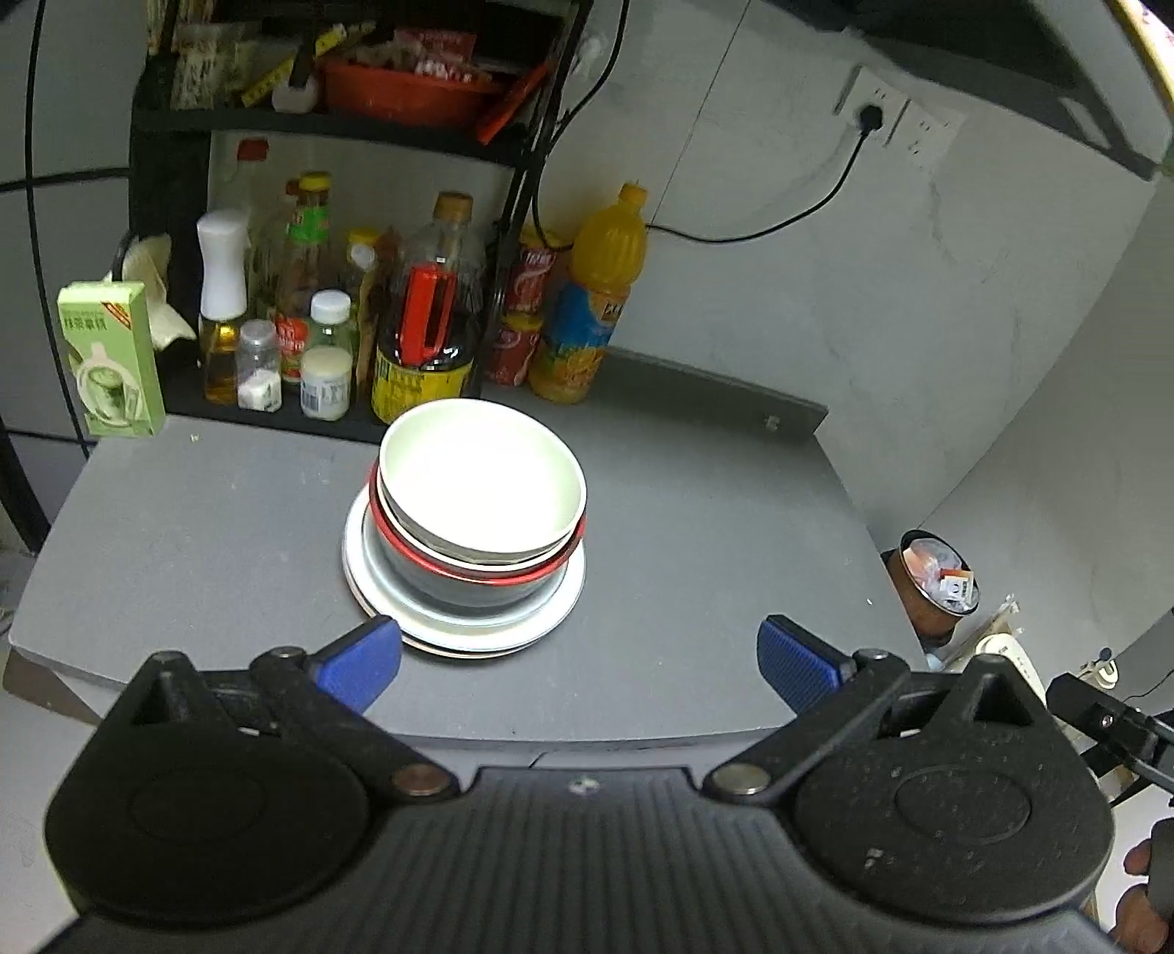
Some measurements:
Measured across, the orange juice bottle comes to 7.1 centimetres.
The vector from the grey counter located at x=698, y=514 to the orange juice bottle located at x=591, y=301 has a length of 26.7 centimetres.
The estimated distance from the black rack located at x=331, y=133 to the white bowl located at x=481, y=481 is 30.5 centimetres.
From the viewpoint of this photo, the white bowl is 37.9 centimetres away.
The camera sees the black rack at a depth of 32.5 centimetres.
